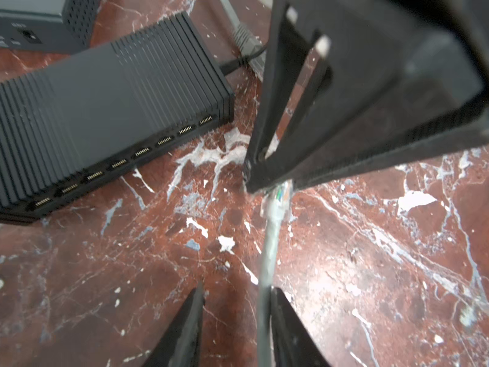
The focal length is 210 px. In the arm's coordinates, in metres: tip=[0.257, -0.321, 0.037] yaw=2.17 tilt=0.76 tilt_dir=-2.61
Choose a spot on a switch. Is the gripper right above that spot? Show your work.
Switch: at (86, 120)
Going straight down, the gripper lands at: (230, 290)
Error right in the picture ≈ -0.079 m
Error up in the picture ≈ 0.084 m
Picture right, in the arm's axes = (cos(yaw), sin(yaw)) = (cos(2.17), sin(2.17)) = (-0.564, 0.826)
Picture up, in the arm's axes = (-sin(yaw), cos(yaw)) = (-0.826, -0.564)
Move = error right × picture right + error up × picture up = -0.079 × (-0.564, 0.826) + 0.084 × (-0.826, -0.564) = (-0.025, -0.113) m
Target = tip + move = (0.257, -0.321) + (-0.025, -0.113) = (0.232, -0.434) m
Distance to move = √((-0.025)² + (-0.113)²) = 0.116 m
Lined up (within 0.02 m)? 0.116 ≥ 0.02, so no
